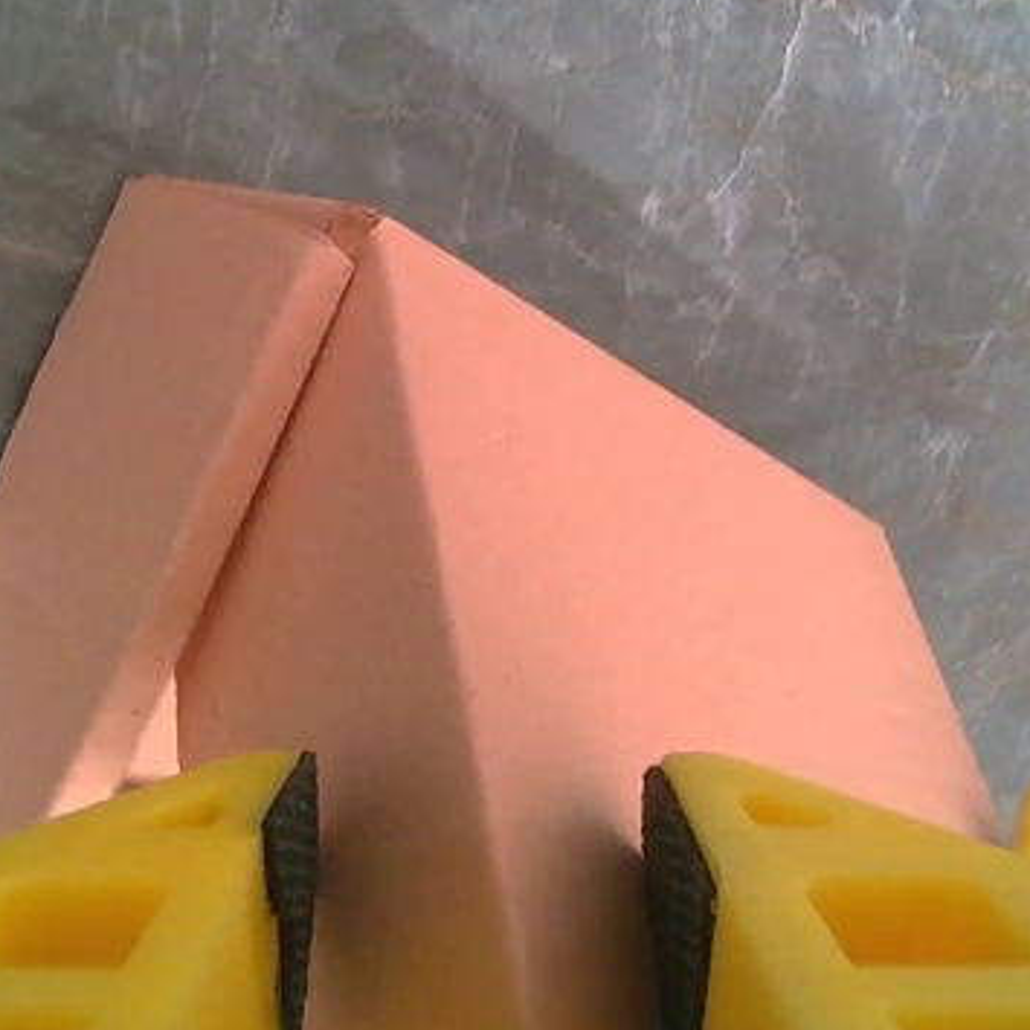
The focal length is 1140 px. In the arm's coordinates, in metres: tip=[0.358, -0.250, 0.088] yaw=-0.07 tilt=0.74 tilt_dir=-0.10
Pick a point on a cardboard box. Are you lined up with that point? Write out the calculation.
Cardboard box: at (425, 544)
Where the gripper would land if lowered straight down: (479, 808)
Error right in the image ≈ 0.005 m (as if seen from straight overhead; perspective puts the point's pixel left of the landing spot)
Error up in the image ≈ 0.017 m
Image right, in the arm's axes = (cos(yaw), sin(yaw)) = (cos(-0.07), sin(-0.07)) = (0.998, -0.070)
Image up, in the arm's axes = (-sin(yaw), cos(yaw)) = (0.070, 0.998)
Move = error right · image right + error up · image up = 0.005 · (0.998, -0.070) + 0.017 · (0.070, 0.998) = (0.006, 0.017) m
Target = tip + move = (0.358, -0.250) + (0.006, 0.017) = (0.364, -0.233) m
Length of the move = √(0.006² + 0.017²) = 0.018 m
Lined up (within 0.02 m)? 0.018 < 0.02, so yes
